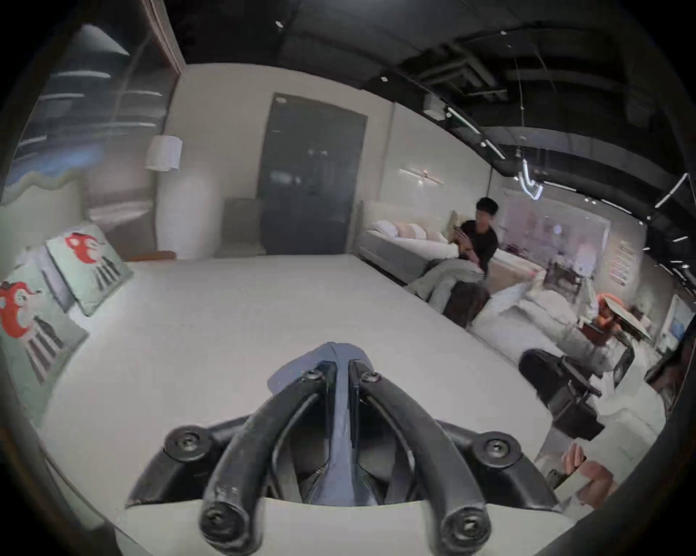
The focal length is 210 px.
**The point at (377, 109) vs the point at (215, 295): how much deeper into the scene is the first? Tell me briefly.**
Approximately 185 cm.

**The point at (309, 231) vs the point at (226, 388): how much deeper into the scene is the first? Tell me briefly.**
Approximately 257 cm.

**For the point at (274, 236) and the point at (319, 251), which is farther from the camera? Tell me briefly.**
The point at (319, 251).

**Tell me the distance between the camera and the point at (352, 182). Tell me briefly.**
Approximately 292 cm.

